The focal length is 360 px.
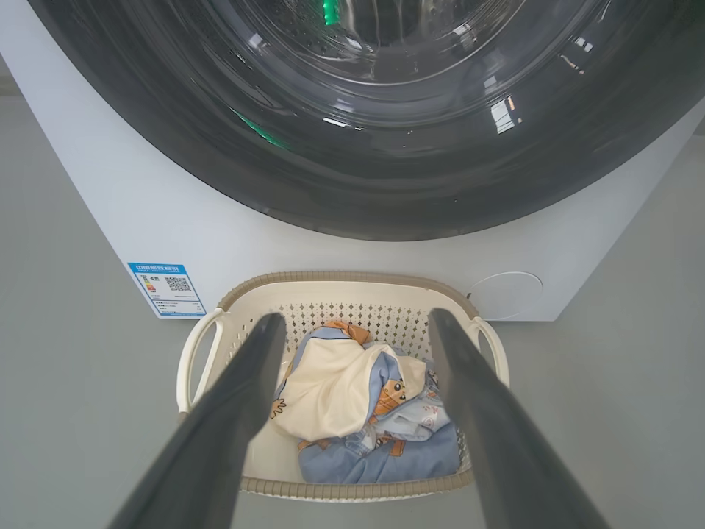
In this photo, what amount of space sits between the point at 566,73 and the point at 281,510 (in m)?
0.473

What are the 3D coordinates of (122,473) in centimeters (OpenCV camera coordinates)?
(-24.7, 22.5, 39.4)

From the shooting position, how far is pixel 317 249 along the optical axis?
40.9 centimetres

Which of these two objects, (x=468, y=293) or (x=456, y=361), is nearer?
(x=456, y=361)

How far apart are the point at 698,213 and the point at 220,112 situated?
3.242ft

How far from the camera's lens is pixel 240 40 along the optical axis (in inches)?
10.68

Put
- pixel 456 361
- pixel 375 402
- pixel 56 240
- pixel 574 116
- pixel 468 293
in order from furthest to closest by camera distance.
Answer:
1. pixel 56 240
2. pixel 468 293
3. pixel 375 402
4. pixel 574 116
5. pixel 456 361

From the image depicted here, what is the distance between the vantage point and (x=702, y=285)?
599 mm

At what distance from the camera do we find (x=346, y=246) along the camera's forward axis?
40.5 centimetres

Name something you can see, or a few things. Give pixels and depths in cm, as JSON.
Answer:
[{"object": "glossy black washing machine door", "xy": [375, 170], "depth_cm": 29.8}, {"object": "clothes", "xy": [353, 390], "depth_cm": 35.8}, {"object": "blue label sticker", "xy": [165, 288], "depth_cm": 45.8}, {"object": "basket", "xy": [338, 284], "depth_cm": 43.0}]

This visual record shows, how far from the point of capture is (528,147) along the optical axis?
276mm

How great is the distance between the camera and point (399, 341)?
0.481 meters

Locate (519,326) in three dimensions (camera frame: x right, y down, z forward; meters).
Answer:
(0.252, 0.094, 0.536)

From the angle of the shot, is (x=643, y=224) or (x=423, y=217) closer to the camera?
(x=423, y=217)

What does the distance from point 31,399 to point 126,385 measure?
0.373ft

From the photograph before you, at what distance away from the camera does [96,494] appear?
38.0 cm

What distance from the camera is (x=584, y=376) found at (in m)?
0.482

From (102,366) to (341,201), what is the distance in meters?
0.399
